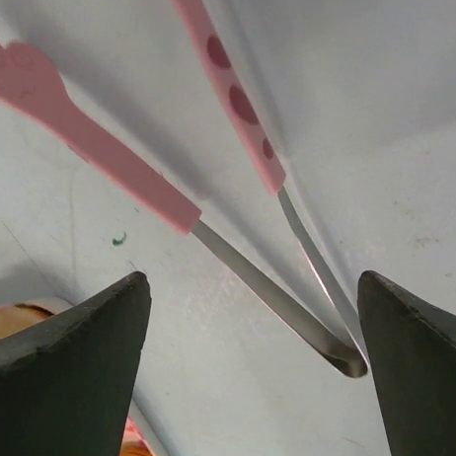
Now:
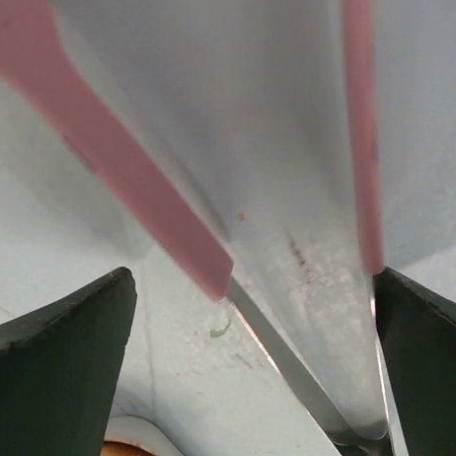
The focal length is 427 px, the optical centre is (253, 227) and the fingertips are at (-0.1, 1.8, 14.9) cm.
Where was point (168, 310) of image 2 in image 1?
[87, 219]
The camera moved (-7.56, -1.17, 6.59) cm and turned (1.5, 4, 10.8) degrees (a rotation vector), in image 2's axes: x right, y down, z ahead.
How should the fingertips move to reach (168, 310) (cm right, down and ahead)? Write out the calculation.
In image 1: (87, 219)
Lens distortion: small
Without the rotation = (87, 219) rotated by (-1.5, -4, -10.8) degrees = (54, 265)
Shift in x = 54 - 168 = -114 px
Pixels from centre = 54 - 253 = -199 px
Depth = (focal length * move right - pixels from centre * move ahead) / shift = (427 * (-7.56) - (-199) * 6.59) / (-114) = (-3228.12 - (-1311.41)) / (-114) = -1916.71 / (-114) = 16.8 cm
Right of the camera = (x - centre x) * depth / focal length = (168 - 253) * 16.8 / 427 = -3.3 cm
Down from the camera = (y - centre y) * depth / focal length = (310 - 227) * 16.8 / 427 = 3.3 cm
Offset = (right, down, depth) - fingertips = (-3.3, 3.3, 16.8) - (-0.1, 1.8, 14.9) = (-3.2, 1.5, 1.9) cm
Between the fingers? no
